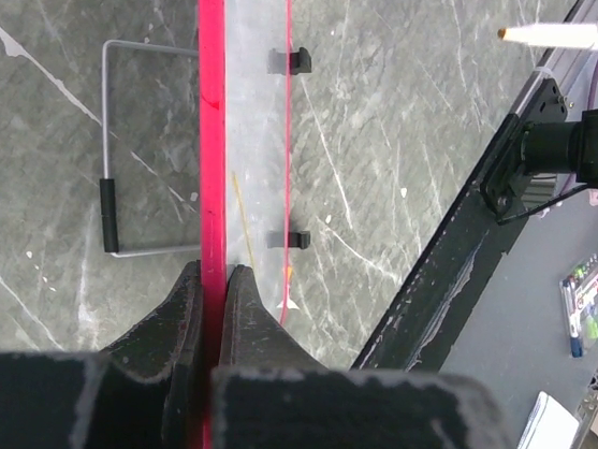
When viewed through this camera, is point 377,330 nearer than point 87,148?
No

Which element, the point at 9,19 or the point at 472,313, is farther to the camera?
the point at 472,313

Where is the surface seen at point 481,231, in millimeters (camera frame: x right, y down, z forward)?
(222, 8, 601)

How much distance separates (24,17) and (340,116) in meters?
0.277

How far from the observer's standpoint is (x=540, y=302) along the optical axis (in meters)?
0.709

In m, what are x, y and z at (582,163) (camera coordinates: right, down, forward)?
(0.312, -0.068, 0.553)

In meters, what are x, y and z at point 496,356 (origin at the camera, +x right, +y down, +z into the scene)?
(0.262, 0.176, 0.657)

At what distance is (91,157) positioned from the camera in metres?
0.312

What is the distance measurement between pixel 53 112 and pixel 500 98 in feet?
1.705

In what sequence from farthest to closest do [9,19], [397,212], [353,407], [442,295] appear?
[442,295]
[397,212]
[9,19]
[353,407]

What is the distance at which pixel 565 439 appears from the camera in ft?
2.637

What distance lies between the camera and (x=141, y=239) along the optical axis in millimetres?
341

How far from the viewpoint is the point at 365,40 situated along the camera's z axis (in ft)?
1.496

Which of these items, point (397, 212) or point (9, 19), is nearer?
point (9, 19)

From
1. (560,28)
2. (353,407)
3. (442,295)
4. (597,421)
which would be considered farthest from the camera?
(597,421)

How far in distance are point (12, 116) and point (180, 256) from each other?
6.16 inches

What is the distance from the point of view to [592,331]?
0.807 metres

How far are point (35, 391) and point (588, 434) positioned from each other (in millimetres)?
1063

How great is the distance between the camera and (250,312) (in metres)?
0.102

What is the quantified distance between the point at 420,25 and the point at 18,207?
426 millimetres

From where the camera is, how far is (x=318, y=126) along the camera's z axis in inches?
17.02

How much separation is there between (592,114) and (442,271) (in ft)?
0.763

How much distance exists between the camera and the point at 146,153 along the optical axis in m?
0.336
